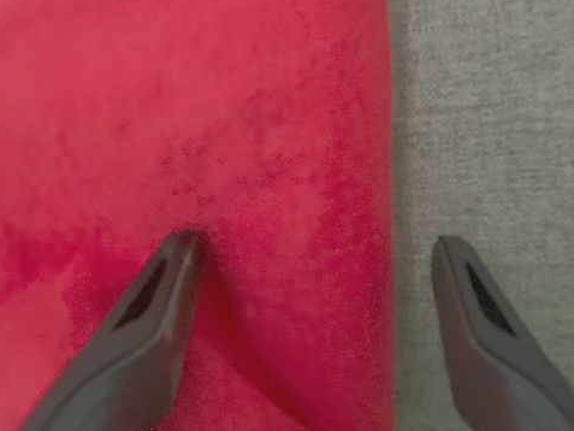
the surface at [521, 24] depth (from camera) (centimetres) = 11
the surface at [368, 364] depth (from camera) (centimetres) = 11
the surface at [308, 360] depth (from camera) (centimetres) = 11
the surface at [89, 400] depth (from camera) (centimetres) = 8
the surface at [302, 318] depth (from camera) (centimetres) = 11
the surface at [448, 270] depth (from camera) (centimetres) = 10
